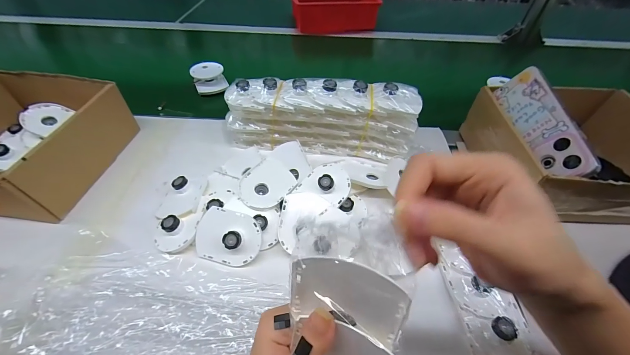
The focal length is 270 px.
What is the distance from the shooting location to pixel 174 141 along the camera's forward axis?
0.44 metres

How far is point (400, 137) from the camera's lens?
15.36 inches

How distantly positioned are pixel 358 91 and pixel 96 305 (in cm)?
37.2

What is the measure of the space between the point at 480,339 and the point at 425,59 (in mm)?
1965

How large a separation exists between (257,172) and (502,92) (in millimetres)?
365

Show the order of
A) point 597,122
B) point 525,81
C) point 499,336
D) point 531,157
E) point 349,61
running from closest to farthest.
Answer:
point 499,336
point 531,157
point 525,81
point 597,122
point 349,61

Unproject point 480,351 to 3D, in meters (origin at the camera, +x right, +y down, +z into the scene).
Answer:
(0.153, 0.160, 0.248)

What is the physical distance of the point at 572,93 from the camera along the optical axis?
454mm

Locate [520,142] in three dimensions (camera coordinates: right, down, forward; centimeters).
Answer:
(24.6, -4.2, 32.1)

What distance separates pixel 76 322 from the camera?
0.25 m

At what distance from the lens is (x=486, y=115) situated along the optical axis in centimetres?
38.7

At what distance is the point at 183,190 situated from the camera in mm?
353

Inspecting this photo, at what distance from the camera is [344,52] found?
2294 mm

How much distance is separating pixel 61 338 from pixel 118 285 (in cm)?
5.5

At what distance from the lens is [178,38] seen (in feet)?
7.54

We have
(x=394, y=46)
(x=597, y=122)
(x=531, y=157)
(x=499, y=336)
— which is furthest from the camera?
(x=394, y=46)

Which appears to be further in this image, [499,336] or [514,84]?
[514,84]

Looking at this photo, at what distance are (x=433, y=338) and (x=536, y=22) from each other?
83.1 centimetres

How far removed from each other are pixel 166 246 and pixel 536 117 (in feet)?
1.56

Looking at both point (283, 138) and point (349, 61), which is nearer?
point (283, 138)

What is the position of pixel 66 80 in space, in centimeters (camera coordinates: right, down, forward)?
(-39.3, -15.2, 42.4)

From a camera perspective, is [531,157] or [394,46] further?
[394,46]

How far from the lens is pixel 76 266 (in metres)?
0.30
